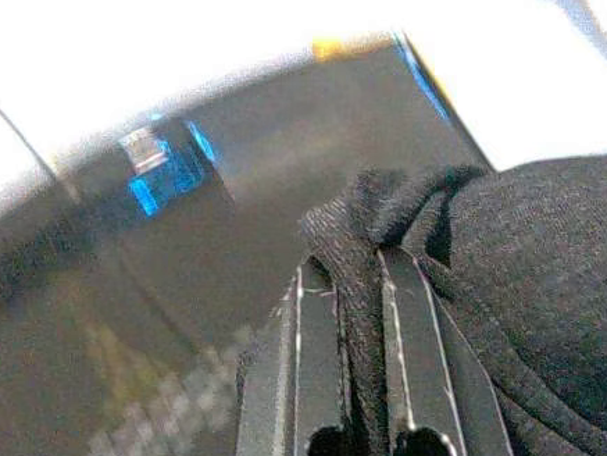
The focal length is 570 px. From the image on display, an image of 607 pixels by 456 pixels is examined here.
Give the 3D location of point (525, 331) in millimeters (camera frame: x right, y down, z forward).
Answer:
(37, 17, 96)

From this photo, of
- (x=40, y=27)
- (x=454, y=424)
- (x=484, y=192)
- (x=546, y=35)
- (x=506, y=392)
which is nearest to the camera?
(x=454, y=424)

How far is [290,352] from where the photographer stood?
7.9 centimetres

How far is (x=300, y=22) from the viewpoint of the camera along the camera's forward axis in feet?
1.637

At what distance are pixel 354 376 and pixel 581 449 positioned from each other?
0.122 feet

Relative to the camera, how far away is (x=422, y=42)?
1.706 feet

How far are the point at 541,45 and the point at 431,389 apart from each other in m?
0.548

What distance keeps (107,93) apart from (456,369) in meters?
0.453

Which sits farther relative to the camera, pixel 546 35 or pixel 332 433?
pixel 546 35

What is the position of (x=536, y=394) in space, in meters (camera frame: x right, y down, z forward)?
(0.036, 0.026, 0.091)

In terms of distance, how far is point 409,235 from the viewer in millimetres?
107

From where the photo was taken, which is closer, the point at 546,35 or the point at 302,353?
the point at 302,353

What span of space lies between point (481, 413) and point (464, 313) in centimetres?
2.9

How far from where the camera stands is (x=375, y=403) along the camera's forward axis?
0.079 m

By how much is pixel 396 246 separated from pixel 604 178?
0.042 meters

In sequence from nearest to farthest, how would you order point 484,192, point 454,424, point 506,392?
point 454,424 → point 506,392 → point 484,192

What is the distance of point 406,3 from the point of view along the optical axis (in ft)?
1.698

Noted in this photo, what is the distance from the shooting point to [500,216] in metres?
0.108

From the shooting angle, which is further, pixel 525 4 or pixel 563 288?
pixel 525 4

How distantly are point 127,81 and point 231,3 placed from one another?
0.116m

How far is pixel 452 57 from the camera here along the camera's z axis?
52.5cm

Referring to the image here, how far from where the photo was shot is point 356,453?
7.6cm

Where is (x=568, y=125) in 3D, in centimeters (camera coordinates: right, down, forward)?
(25.5, -9.9, 54.5)
